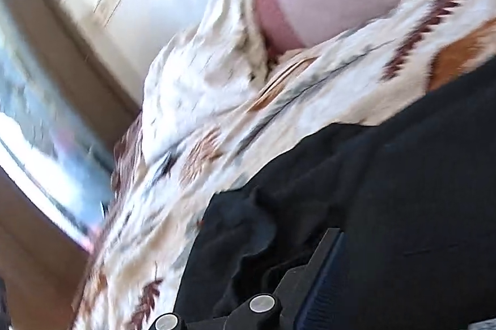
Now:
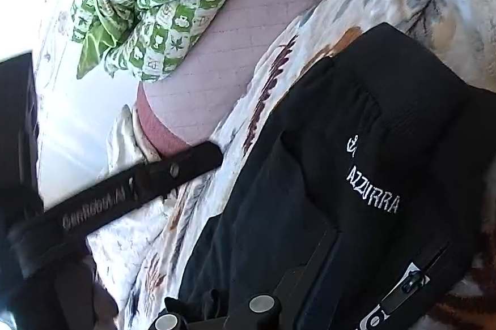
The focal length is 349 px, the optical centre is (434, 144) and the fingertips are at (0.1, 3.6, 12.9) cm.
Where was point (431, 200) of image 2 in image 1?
out of view
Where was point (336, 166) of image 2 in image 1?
out of view
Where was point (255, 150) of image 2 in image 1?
[448, 83]
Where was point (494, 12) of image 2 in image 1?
out of view
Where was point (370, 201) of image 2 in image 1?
out of view
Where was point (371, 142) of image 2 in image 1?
out of view
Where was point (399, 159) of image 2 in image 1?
out of view
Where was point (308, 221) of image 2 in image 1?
out of view
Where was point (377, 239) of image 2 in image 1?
out of view
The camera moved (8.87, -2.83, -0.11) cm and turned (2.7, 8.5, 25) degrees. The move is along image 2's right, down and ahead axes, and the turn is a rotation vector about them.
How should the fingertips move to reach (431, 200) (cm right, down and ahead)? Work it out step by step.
Match in image 1: out of view, so can't triangulate
Depth by eye ≈ 14.1 cm
Right of the camera = (x - centre x) × depth / focal length = (431 - 434) × 14.1 / 349 = -0.1 cm
Down from the camera = (y - centre y) × depth / focal length = (200 - 144) × 14.1 / 349 = 2.3 cm
Offset = (right, down, depth) - fingertips = (-0.1, 2.3, 14.1) - (0.1, 3.6, 12.9) = (-0.2, -1.3, 1.2) cm
If I closed now, would that point be between the fingertips? maybe
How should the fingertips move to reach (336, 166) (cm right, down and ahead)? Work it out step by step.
Match in image 1: out of view, so can't triangulate
Depth by eye ≈ 17.7 cm
Right of the camera ≈ -5.1 cm
Down from the camera ≈ 1.2 cm
Offset = (right, down, depth) - fingertips = (-5.1, 1.2, 17.7) - (0.1, 3.6, 12.9) = (-5.2, -2.4, 4.8) cm
If I closed now, would that point be between the fingertips? no
